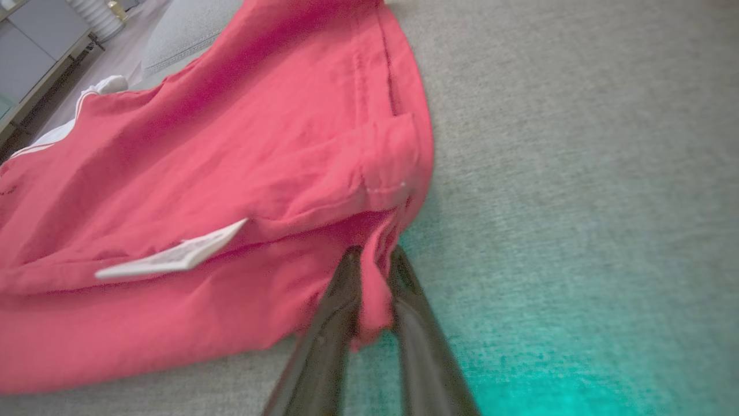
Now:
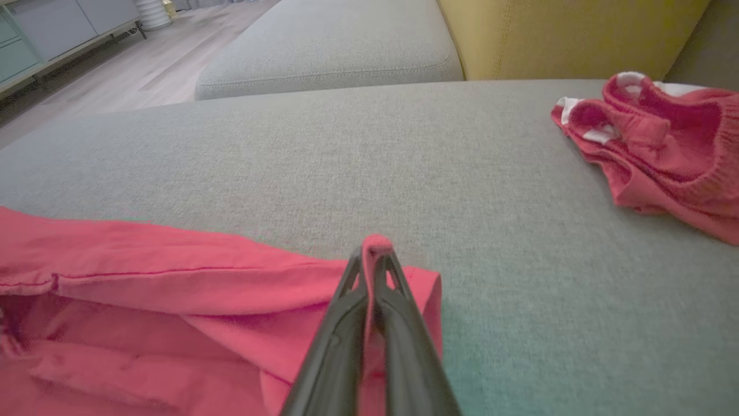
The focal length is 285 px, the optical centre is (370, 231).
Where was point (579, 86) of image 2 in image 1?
out of view
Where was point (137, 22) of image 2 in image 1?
[91, 35]
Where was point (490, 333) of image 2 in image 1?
[680, 341]
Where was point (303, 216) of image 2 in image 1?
hidden
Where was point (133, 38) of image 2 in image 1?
[93, 54]
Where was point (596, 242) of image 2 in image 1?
out of view
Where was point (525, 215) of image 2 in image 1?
[661, 84]
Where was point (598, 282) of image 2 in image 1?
out of view
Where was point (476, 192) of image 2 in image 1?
[550, 67]
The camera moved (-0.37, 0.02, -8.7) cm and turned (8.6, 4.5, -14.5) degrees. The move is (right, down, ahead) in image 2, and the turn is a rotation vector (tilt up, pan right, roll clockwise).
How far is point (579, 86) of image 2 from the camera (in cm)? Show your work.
Match in image 1: out of view, so can't triangulate
Estimated depth ≈ 33.8 cm
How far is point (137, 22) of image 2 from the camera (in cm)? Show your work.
Match in image 1: (91, 35)
Lens distortion: too large to triangulate
Estimated depth ≈ 234.8 cm
